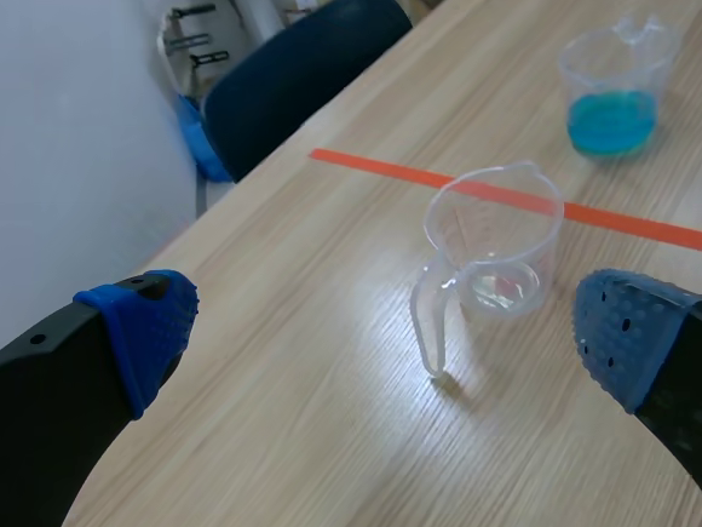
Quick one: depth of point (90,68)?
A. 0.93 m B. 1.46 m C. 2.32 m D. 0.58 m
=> B
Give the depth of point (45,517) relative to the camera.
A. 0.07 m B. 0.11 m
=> A
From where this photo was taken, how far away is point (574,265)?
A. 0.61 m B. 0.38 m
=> B
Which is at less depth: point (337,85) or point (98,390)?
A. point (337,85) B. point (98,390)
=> B
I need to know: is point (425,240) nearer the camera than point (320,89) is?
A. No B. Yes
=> B
